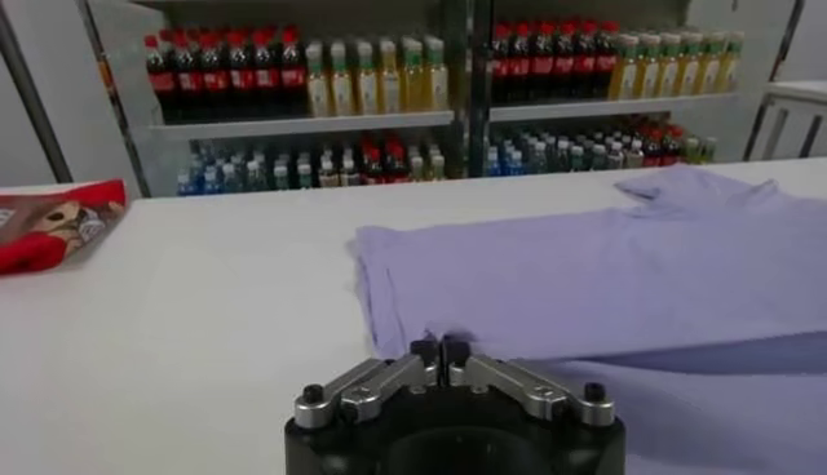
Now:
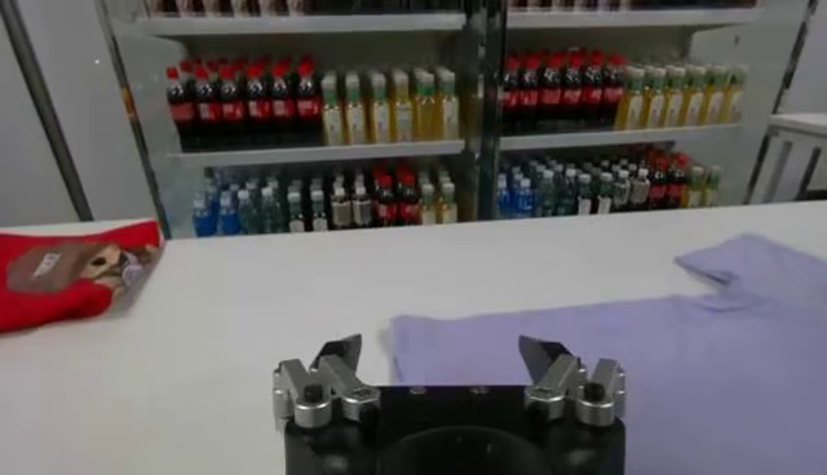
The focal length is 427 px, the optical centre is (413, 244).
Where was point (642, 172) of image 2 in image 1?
[636, 144]
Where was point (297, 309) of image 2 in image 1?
[261, 261]
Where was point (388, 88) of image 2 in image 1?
[375, 57]
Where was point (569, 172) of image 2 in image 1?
[561, 144]
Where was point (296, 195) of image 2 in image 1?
[283, 169]
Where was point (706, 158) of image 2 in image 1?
[701, 129]
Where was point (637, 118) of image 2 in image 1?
[631, 87]
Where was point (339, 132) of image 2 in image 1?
[324, 103]
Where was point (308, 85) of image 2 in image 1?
[292, 54]
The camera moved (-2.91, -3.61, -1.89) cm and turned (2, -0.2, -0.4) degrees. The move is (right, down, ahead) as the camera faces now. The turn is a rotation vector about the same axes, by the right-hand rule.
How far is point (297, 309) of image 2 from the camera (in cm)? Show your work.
In image 1: (261, 261)
Lens distortion: small
Corrected for the turn = (261, 261) rotated by (-2, 0.2, 0.4) degrees = (262, 275)
Shift in x = 262 - 297 = -35 px
Pixels from centre = 262 - 413 = -151 px
Depth = (focal length · move right - pixels from centre · move ahead) / shift = (427 · (-2.91) - (-151) · (-1.89)) / (-35) = (-1242.57 - 285.39) / (-35) = -1527.96 / (-35) = 43.7 cm
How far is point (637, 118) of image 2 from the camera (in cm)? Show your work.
In image 1: (631, 87)
Lens distortion: small
Corrected for the turn = (631, 87) rotated by (-2, 0.2, 0.4) degrees = (631, 105)
Shift in y = 105 - 118 = -13 px
Pixels from centre = 105 - 244 = -139 px
Depth = (focal length · move down - pixels from centre · move ahead) / shift = (427 · (-3.61) - (-139) · (-1.89)) / (-13) = (-1541.47 - 262.71) / (-13) = -1804.18 / (-13) = 138.8 cm
